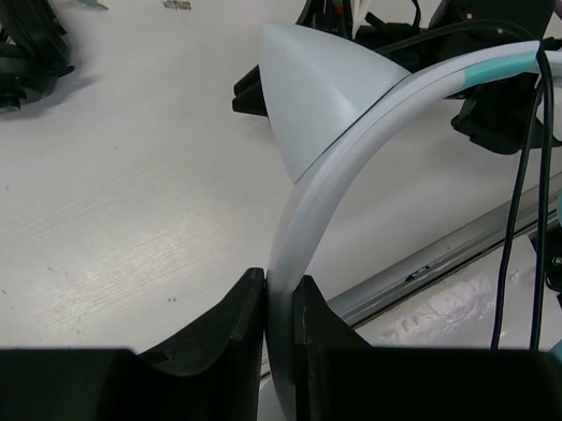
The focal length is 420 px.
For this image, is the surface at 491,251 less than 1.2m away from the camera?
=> Yes.
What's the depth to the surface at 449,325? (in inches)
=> It's 19.1in away.
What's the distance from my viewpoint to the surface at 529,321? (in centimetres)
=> The camera is 49.7cm from the surface at 529,321.
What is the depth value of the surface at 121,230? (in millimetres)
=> 466mm or so.
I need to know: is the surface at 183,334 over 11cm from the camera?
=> No.
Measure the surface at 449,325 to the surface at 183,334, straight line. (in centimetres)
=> 46.7cm
